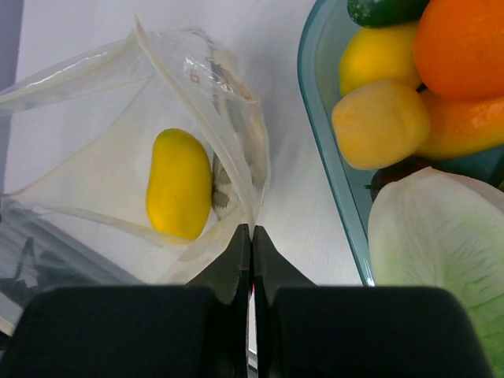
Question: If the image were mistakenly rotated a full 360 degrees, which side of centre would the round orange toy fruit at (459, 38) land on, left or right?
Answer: right

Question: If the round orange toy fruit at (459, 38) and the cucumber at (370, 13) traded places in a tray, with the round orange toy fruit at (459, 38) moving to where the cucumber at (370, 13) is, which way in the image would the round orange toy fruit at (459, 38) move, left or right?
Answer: left

